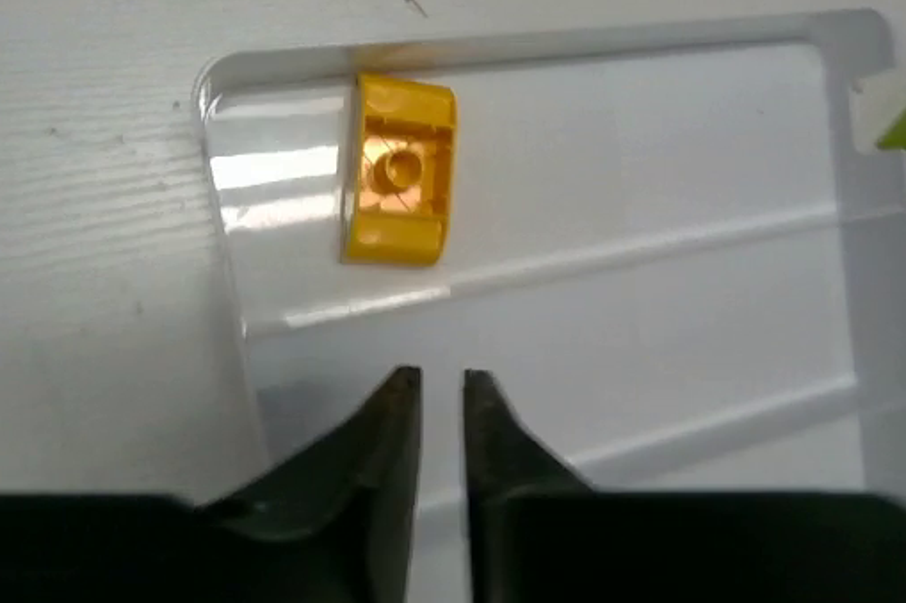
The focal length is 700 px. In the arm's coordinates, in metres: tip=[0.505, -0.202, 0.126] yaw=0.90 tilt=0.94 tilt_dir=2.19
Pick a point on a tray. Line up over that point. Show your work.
Tray: at (675, 267)
Spot straight below the gripper: (351, 353)
Error right in the picture ≈ 0.132 m
Error up in the picture ≈ 0.032 m
Picture right, in the arm's axes = (cos(yaw), sin(yaw)) = (cos(0.90), sin(0.90)) = (0.622, 0.783)
Picture up, in the arm's axes = (-sin(yaw), cos(yaw)) = (-0.783, 0.622)
Move = error right · picture right + error up · picture up = 0.132 · (0.622, 0.783) + 0.032 · (-0.783, 0.622) = (0.057, 0.123) m
Target = tip + move = (0.505, -0.202) + (0.057, 0.123) = (0.562, -0.079) m
Length of the move = √(0.057² + 0.123²) = 0.136 m
Already lined up (within 0.02 m)? 0.136 ≥ 0.02, so no
